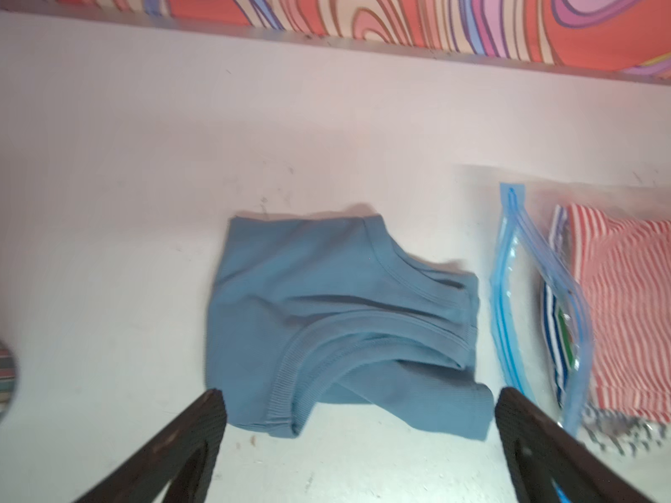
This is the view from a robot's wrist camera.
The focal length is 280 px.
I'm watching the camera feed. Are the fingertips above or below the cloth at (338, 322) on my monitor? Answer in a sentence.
The fingertips appear below the cloth at (338, 322) in the 2D image.

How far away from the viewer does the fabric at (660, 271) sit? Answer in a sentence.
Looking through the camera, the fabric at (660, 271) is about 324mm away.

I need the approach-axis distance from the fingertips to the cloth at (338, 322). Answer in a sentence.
Depth-wise, along the approach, the cloth at (338, 322) lies in front of the fingers by 134mm.

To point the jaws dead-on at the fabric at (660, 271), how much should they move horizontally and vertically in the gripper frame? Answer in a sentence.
The sideways and vertical offset from the gripper's axis to the fabric at (660, 271) is 349mm to the right and 81mm down.

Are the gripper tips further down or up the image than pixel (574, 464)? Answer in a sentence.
The gripper tips are further up in the image.

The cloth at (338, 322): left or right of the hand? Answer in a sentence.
Aligning the TCP with the cloth at (338, 322) requires a shift to the left.

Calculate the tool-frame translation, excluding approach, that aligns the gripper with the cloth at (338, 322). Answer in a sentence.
To center the cloth at (338, 322) on the tool axis, the gripper moves 17mm to the left and 81mm down.

